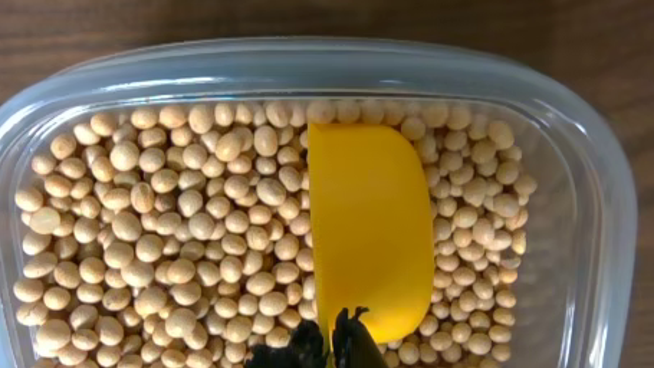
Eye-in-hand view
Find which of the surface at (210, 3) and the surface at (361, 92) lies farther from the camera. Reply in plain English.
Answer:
Looks like the surface at (210, 3).
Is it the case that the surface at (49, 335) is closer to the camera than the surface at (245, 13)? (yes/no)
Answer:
Yes.
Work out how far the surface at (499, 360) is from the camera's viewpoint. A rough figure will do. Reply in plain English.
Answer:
Looks like 14 cm.
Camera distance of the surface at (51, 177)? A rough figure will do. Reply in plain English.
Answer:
11 cm or so.
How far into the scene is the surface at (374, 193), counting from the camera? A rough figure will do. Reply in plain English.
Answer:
Roughly 11 cm from the viewpoint.
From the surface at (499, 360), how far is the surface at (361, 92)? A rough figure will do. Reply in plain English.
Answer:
It's about 10 cm.
